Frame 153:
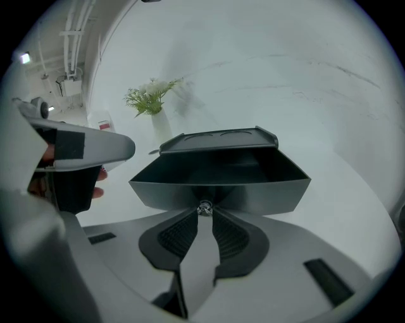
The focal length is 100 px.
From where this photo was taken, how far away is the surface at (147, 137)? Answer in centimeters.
59

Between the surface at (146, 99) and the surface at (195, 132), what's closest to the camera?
surface at (146, 99)

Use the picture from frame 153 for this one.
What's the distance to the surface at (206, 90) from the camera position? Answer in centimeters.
30

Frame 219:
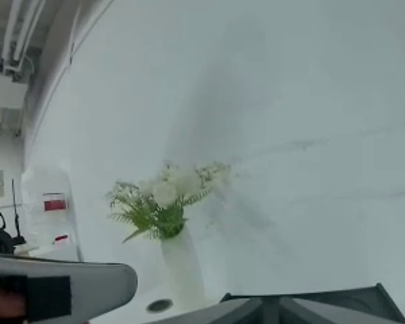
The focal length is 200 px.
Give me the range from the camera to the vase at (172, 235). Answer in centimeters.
36

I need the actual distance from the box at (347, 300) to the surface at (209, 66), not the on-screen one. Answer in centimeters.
52

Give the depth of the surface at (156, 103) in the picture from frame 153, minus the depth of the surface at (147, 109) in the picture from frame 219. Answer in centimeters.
-34

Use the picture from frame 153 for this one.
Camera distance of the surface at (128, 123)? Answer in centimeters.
64

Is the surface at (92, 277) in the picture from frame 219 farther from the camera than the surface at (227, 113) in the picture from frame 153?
No

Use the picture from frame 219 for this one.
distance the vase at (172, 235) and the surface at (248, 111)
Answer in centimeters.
27

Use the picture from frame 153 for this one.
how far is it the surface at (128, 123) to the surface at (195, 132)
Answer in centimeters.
66

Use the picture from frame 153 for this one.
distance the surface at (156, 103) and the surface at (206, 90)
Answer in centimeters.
18

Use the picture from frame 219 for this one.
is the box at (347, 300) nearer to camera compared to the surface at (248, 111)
Yes

